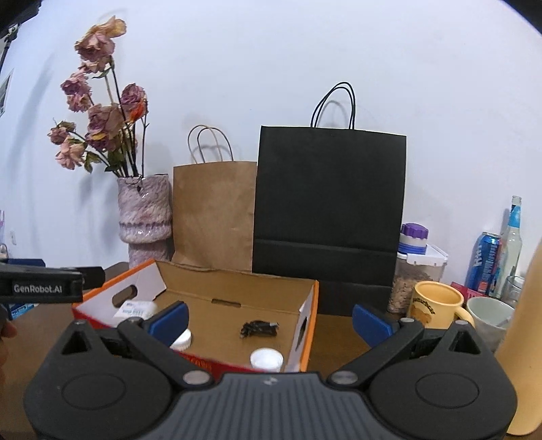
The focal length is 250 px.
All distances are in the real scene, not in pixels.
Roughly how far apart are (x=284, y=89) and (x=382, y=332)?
52.1cm

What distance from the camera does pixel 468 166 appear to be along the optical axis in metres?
0.416

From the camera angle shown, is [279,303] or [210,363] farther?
[279,303]

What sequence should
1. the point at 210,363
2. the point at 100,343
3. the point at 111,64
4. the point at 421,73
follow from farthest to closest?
the point at 421,73 > the point at 111,64 > the point at 210,363 > the point at 100,343

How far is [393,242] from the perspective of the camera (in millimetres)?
388

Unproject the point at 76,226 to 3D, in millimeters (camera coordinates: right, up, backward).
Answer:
(-705, 65, -703)

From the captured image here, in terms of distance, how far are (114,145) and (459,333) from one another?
21.78 inches

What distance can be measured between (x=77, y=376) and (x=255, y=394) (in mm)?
47

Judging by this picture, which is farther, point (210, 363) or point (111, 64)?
point (111, 64)

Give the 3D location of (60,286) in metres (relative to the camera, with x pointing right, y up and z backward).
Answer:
(-0.137, -0.027, -0.118)

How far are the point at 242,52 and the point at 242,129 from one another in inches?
7.77

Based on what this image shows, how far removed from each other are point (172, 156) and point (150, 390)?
0.607 metres

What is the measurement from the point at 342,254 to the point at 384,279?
8.9 cm

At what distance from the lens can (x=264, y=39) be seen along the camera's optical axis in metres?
0.433

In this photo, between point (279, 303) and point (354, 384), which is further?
point (279, 303)

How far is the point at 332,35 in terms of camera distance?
401 mm

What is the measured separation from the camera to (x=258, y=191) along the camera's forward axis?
426mm

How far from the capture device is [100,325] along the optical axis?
250mm

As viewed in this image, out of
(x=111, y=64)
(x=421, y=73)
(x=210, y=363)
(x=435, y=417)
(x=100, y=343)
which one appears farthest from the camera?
(x=421, y=73)

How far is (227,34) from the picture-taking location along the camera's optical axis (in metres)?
0.443

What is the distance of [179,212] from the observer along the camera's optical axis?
53.5 centimetres

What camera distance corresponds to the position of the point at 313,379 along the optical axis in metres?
0.055

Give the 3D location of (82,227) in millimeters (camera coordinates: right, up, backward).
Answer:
(-663, 59, -695)
